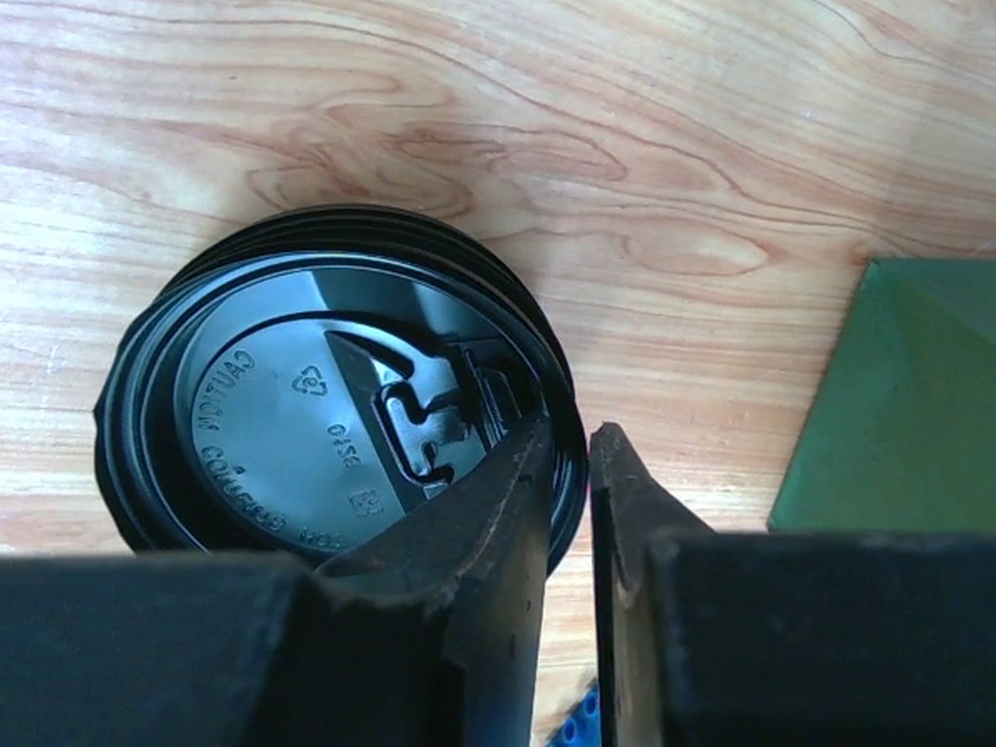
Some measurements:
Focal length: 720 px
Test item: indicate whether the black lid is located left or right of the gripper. left
